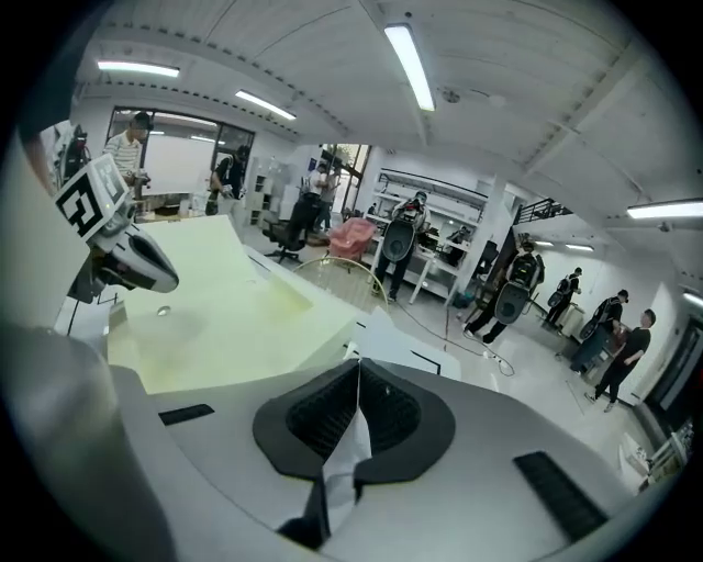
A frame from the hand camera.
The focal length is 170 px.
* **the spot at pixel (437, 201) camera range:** 246.6 inches
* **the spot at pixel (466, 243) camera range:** 91.4 inches
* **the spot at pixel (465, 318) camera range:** 89.0 inches
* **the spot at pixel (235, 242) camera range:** 15.1 inches
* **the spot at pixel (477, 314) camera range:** 87.6 inches
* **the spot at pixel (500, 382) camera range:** 47.3 inches
